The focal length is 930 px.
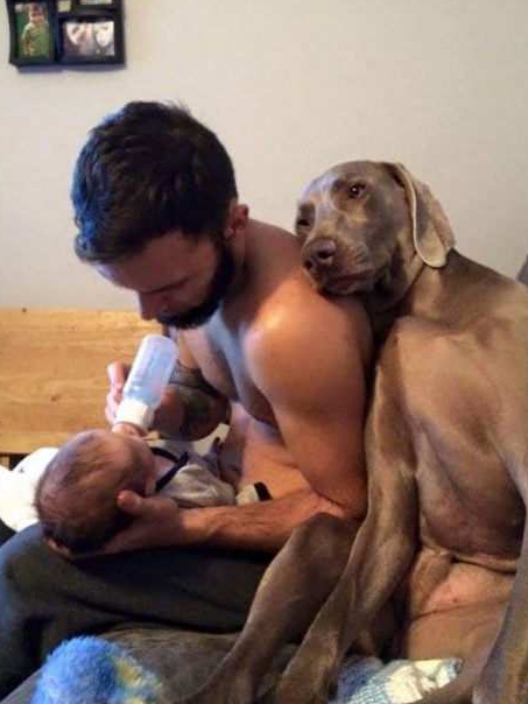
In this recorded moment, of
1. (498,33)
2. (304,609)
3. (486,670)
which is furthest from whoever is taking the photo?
(498,33)

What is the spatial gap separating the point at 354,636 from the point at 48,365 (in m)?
1.40

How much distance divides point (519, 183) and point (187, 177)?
3.77 ft

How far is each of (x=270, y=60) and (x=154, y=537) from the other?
4.66 feet

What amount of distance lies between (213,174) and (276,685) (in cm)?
78

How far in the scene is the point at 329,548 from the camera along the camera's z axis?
1.45 meters

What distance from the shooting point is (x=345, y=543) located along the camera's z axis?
148 centimetres

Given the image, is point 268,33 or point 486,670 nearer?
point 486,670

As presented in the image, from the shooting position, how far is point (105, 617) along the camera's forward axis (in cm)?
144

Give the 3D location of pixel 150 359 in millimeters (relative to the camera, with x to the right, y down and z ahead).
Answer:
(-205, 14, 1694)

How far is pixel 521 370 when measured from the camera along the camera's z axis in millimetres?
1330

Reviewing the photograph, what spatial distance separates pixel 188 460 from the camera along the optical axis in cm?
170

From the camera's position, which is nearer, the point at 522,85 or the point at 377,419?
the point at 377,419

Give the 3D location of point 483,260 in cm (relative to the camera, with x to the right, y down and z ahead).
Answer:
(56, -23, 236)

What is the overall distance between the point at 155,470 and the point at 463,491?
1.75ft

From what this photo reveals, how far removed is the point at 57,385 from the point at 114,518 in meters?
1.12

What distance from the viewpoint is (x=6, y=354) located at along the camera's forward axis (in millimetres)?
2552

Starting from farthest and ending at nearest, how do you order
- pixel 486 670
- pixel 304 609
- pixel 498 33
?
pixel 498 33 → pixel 304 609 → pixel 486 670

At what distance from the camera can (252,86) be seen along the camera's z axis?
8.01 feet

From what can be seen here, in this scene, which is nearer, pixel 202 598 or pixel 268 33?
pixel 202 598

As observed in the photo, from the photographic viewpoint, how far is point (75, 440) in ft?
4.97

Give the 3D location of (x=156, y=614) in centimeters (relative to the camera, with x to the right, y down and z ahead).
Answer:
(-17, 41, 145)

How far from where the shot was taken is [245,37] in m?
2.43
